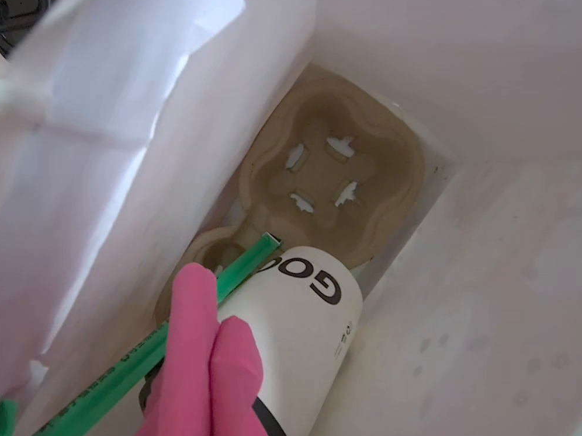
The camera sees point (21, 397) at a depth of 9.7cm.
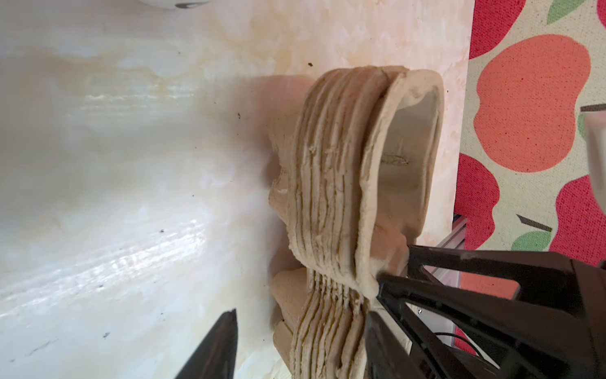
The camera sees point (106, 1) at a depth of 11.3cm.
